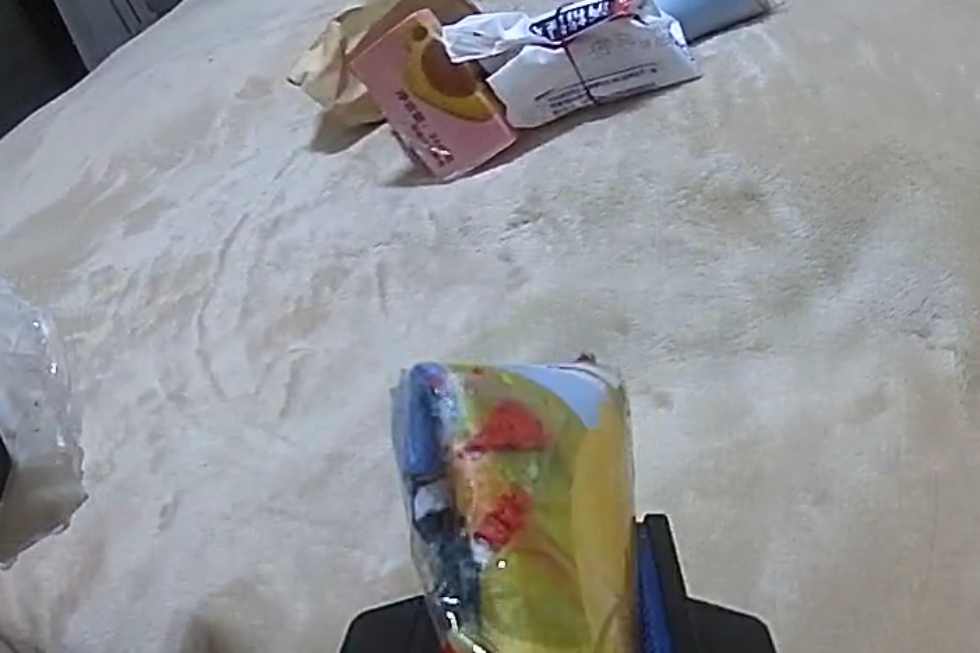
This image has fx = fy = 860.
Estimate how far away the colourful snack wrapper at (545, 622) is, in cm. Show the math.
Real size ≈ 2.0 cm
Edge pixels: (440, 631), (636, 615)
Size in pixels = sqrt((636 - 440)^2 + (631 - 615)^2) = 197 px
Distance from the camera = focal length * real size / size in pixels = 860 * 2.0 / 197 = 8.7 cm
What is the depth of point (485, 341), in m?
0.266
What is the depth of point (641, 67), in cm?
29.9
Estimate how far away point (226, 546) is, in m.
0.245
